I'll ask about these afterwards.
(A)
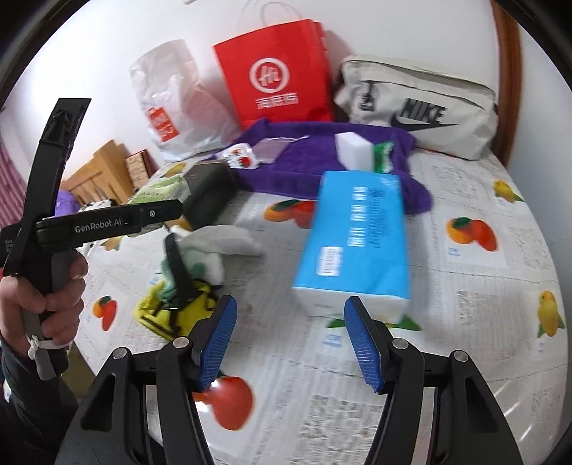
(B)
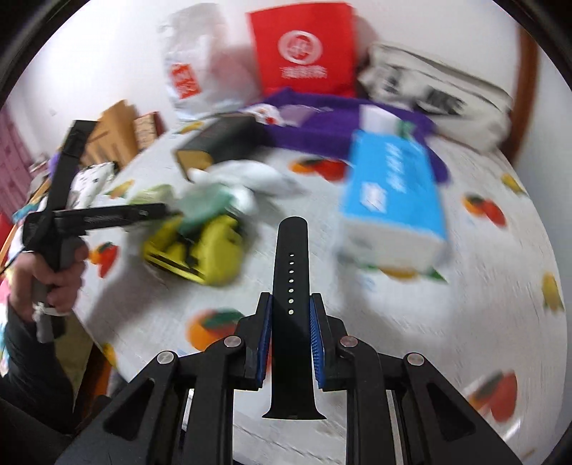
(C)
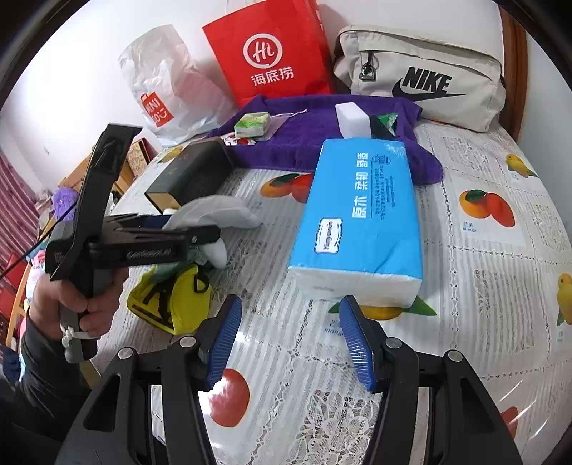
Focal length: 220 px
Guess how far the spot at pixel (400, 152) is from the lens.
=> ~0.176m
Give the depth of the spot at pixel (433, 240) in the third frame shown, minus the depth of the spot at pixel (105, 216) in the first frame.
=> 0.077m
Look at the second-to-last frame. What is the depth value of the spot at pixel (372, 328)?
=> ~0.158m
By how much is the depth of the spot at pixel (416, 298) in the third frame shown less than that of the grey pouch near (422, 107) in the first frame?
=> 0.142m
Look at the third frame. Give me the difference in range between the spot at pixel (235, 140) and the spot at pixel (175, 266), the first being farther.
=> ~0.153m
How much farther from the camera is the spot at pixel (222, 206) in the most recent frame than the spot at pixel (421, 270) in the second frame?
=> 0.053m
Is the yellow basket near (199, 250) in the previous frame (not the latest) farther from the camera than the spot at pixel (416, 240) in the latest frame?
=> Yes
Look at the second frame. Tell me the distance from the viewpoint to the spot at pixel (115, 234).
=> ~0.264m
